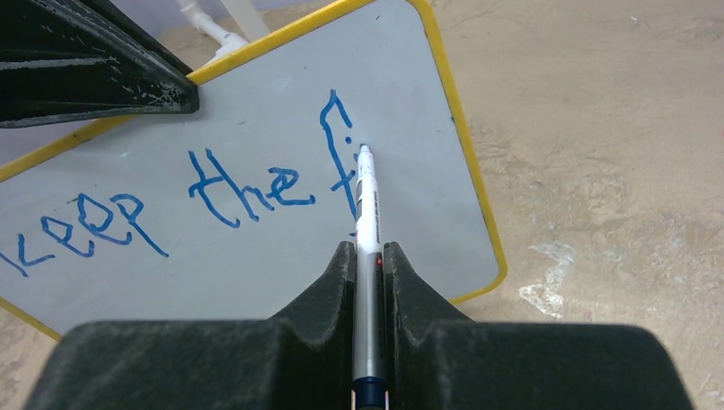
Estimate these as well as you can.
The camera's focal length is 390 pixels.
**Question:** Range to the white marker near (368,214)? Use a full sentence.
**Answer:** Relative to the camera, the white marker near (368,214) sits at a depth of 16.0 cm.

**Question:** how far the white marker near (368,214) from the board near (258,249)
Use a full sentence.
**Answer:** The segment joining the white marker near (368,214) and the board near (258,249) has a length of 9.8 cm.

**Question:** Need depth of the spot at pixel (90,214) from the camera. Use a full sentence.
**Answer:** Along the camera's viewing axis, the spot at pixel (90,214) is 21.3 cm out.

